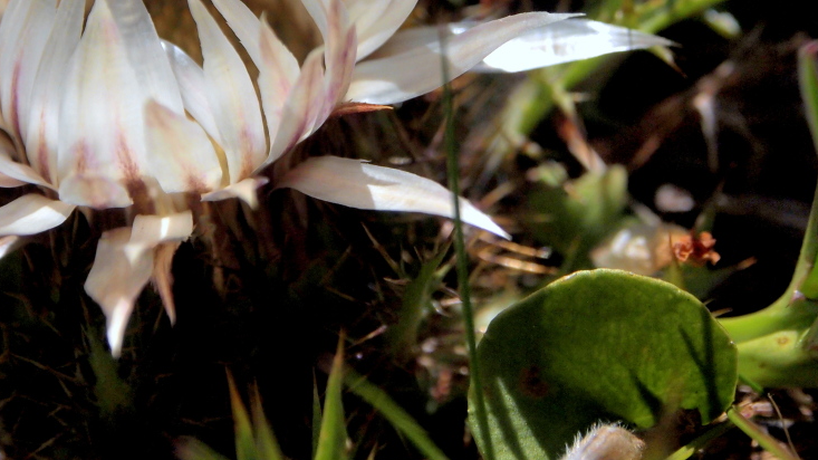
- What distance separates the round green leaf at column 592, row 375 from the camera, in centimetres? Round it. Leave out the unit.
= 12
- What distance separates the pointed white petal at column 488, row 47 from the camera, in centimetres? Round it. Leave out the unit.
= 11
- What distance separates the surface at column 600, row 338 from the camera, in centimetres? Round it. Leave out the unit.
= 12
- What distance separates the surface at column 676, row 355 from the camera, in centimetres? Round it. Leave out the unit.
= 12
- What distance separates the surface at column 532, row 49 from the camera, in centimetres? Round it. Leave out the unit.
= 12
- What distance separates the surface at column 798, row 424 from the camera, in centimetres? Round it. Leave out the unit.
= 13
